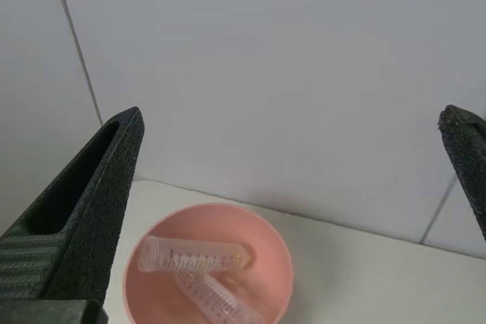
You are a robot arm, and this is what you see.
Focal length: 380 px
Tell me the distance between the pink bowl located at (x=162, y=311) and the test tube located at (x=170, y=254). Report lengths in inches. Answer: 2.1 in
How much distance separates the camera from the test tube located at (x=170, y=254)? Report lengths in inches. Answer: 14.7 in
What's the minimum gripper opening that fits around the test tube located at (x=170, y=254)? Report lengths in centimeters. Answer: 3.0 cm
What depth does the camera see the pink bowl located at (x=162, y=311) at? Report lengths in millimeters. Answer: 362 mm
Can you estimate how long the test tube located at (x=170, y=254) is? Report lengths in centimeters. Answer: 11.6 cm
